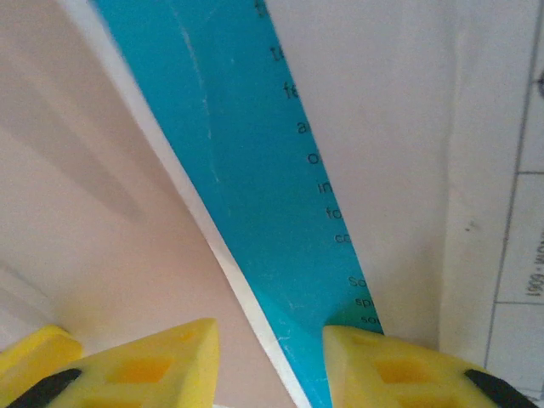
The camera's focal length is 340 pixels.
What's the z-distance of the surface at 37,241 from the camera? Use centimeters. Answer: 13.1 cm
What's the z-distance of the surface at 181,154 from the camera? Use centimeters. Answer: 7.4 cm
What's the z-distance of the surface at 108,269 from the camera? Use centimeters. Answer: 11.9 cm
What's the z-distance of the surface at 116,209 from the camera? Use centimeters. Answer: 9.5 cm
